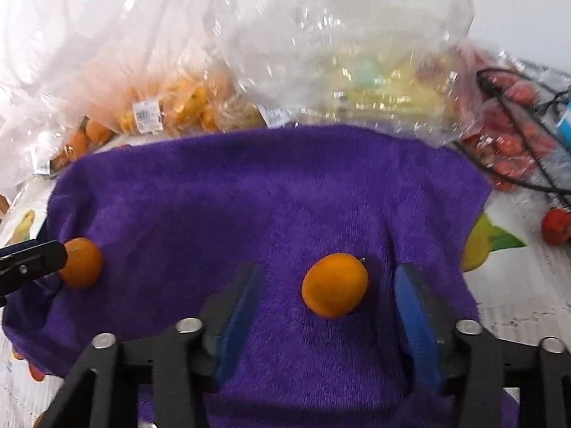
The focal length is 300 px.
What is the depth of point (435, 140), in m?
0.187
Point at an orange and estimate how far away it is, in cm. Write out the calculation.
Position in the image: (335, 283)
Edge pixels: (312, 311), (358, 259)
Size in the image = sqrt((358 - 312)^2 + (311 - 259)^2) = 69 px
True size: about 3.6 cm
Depth = focal length * true size / size in the image = 300 * 3.6 / 69 = 15.7 cm
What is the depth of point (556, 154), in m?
0.193
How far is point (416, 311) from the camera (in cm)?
8.6
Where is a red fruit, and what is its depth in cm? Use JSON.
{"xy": [558, 221], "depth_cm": 16.4}
